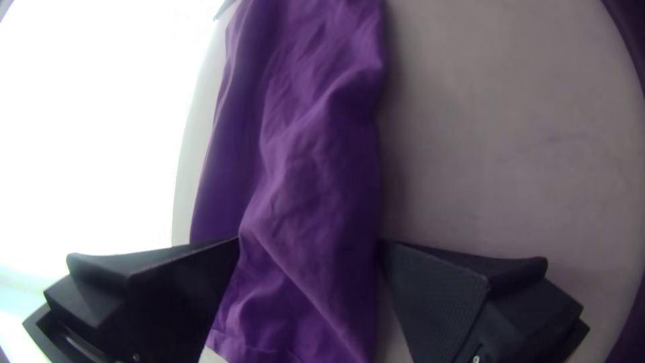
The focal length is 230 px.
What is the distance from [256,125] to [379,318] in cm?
15.3

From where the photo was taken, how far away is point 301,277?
10.0 centimetres

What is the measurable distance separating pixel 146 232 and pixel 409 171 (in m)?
0.583

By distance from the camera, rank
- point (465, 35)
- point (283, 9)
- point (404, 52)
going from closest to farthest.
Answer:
point (465, 35), point (404, 52), point (283, 9)

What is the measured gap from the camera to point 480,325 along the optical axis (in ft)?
0.121

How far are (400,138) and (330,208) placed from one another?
0.160 ft

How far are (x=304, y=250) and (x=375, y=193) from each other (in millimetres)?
41

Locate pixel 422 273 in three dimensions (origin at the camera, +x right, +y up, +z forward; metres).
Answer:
(0.038, -0.029, 0.066)

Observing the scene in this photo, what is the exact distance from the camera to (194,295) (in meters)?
0.066

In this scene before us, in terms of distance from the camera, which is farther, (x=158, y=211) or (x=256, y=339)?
(x=158, y=211)

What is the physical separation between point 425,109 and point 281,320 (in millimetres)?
140

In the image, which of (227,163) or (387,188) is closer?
(387,188)

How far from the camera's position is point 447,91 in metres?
0.089

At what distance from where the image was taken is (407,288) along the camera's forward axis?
0.246ft

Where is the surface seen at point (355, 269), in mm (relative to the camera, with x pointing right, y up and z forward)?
(22, -37, 96)

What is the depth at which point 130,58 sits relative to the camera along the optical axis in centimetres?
42.2

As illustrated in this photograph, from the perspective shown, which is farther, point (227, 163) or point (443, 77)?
point (227, 163)

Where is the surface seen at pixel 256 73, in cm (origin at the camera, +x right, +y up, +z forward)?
(-4.2, 9.4, 17.6)

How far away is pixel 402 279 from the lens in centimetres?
7.9

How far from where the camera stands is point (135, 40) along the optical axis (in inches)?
16.64

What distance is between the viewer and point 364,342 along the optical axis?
91mm

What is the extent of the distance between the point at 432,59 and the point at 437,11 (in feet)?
0.125

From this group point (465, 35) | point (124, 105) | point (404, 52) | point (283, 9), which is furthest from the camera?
point (124, 105)
